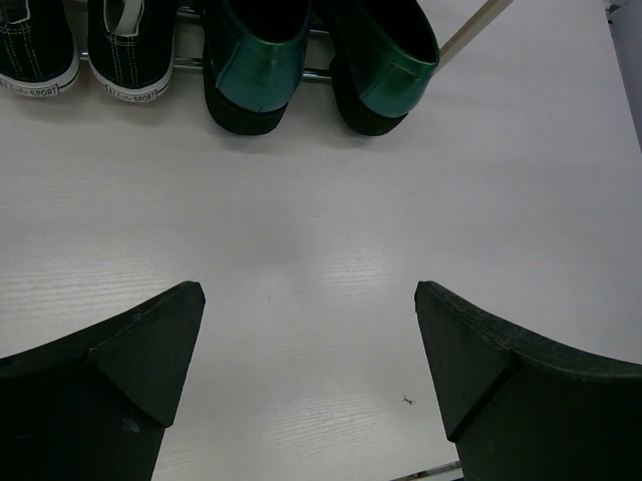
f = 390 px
Please report the distance between the lens and the green sneaker at <384, 64>. Use centimetres. 35.0 centimeters
Could you work out how far sideways the hand has to go to line up with the green sneaker at <384, 64> in centimetres? right 6.1 centimeters
